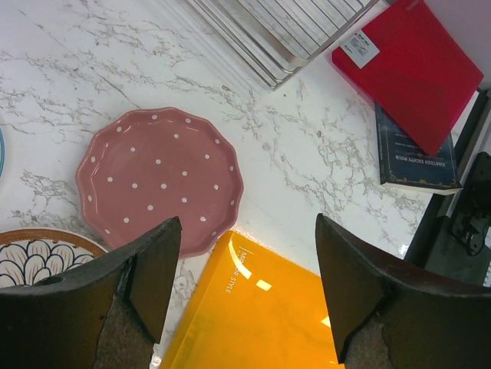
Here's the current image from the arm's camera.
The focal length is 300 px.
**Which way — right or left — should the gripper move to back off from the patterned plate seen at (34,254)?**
Right.

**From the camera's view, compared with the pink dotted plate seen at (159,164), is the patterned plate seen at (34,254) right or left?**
Left.

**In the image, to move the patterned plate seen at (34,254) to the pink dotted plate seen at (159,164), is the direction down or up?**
Up.

